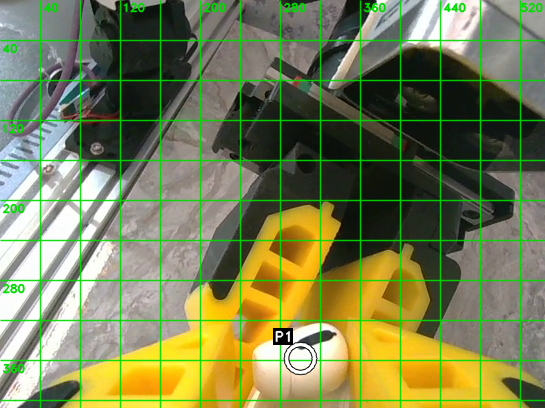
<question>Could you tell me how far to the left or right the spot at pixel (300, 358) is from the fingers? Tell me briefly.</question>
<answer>Roughly 0.2cm right for the spot at pixel (300, 358).</answer>
